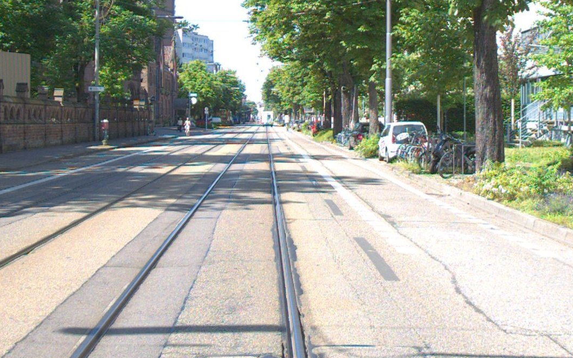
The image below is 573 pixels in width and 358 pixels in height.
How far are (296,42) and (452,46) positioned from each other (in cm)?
3802

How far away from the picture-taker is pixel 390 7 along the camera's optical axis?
127 ft

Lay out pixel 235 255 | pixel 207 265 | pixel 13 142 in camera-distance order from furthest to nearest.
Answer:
pixel 13 142 > pixel 235 255 > pixel 207 265

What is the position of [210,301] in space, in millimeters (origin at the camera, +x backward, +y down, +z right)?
(-7426, 980, -646)

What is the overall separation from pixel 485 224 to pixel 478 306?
20.5 ft

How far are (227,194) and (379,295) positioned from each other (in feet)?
34.1

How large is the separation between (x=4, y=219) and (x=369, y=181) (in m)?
10.5

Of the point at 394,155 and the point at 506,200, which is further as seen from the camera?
the point at 394,155

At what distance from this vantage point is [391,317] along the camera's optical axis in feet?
22.8

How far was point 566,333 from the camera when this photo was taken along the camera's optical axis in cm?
654

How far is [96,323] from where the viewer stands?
22.4 feet

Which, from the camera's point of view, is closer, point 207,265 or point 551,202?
point 207,265

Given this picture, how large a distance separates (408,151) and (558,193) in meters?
13.3

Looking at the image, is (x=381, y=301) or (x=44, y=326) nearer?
(x=44, y=326)

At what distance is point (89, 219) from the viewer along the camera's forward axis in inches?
530

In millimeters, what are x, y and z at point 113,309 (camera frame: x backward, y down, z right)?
(-7240, 1018, -1423)

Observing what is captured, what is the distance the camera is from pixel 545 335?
6.54 m

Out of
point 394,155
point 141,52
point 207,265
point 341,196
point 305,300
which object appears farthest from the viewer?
point 141,52

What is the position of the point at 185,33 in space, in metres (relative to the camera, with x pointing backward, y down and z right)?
(-62.55, -10.10, -7.29)

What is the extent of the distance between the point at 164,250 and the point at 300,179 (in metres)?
12.2

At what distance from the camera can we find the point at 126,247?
1049cm

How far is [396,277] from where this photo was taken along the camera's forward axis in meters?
8.69

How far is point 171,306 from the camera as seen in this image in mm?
7215
